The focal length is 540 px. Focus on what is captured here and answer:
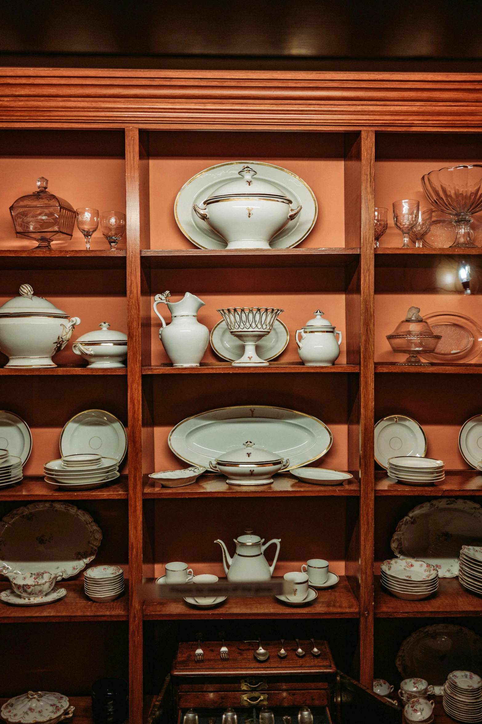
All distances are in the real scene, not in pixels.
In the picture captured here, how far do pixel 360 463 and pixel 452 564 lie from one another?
2.12 ft

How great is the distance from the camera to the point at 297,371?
1885 millimetres

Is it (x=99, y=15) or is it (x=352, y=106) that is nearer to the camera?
(x=99, y=15)

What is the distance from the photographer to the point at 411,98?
1927 millimetres

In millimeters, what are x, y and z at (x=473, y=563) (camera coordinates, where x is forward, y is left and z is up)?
(1982, -850, -734)

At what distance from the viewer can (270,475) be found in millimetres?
1964

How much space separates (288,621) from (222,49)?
2.08 meters

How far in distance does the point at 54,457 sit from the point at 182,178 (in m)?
1.23

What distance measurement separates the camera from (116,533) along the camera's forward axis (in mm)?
2199

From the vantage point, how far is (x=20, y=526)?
216 centimetres

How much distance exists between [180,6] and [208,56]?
315 mm

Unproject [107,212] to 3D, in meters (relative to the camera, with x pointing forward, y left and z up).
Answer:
(1.95, 0.48, 0.54)

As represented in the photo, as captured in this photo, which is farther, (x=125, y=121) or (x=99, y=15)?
(x=125, y=121)

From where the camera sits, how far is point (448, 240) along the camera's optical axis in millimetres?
2148

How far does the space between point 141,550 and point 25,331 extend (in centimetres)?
87

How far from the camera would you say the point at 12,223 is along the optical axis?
218 centimetres

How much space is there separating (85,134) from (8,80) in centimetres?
34

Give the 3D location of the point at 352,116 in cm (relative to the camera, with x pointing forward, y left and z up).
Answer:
(194, -40, 88)

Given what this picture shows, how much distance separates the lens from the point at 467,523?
217 cm

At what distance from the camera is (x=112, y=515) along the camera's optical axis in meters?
2.20

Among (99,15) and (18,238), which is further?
(18,238)
